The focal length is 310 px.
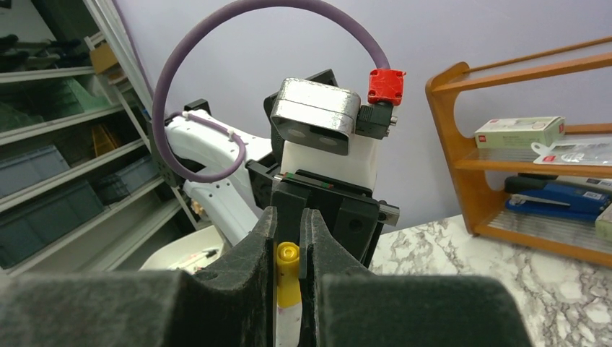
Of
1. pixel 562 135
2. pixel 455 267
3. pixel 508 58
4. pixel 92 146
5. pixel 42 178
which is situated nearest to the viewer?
pixel 562 135

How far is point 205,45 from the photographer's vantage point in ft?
2.21

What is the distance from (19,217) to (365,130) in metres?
1.38

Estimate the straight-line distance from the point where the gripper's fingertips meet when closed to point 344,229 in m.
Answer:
0.04

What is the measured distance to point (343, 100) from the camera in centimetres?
15.2

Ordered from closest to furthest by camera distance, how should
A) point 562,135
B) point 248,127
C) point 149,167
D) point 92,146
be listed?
point 562,135, point 248,127, point 92,146, point 149,167

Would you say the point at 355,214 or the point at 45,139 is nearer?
the point at 355,214

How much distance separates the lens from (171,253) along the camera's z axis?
3.085 feet

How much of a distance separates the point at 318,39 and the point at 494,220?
1.580ft

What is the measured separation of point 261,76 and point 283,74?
51 millimetres

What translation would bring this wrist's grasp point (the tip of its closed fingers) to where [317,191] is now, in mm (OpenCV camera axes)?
(12, -9, 32)

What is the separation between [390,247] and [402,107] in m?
0.29

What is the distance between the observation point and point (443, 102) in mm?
519

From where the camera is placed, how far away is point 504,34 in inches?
22.40

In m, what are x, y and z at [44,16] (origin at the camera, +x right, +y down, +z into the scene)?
(-1.311, -0.791, 1.538)

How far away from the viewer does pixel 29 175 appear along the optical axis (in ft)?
3.76

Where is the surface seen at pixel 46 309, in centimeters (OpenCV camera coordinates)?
(-2.7, 1.4, 3.2)

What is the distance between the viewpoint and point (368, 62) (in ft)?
2.05

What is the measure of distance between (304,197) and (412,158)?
0.57 meters

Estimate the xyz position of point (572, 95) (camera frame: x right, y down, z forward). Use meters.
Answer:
(0.504, -0.152, 0.589)

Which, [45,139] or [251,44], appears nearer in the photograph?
[251,44]

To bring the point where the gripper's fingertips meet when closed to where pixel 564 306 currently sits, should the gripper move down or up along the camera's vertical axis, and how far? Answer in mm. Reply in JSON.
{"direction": "down", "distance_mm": 146}

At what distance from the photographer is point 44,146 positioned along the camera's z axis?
1261 millimetres

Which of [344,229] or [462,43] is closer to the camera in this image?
[344,229]

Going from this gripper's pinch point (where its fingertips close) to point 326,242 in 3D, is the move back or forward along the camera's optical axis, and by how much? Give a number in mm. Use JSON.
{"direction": "back", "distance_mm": 50}

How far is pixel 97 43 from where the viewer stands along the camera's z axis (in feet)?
4.79

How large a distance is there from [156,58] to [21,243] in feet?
2.86
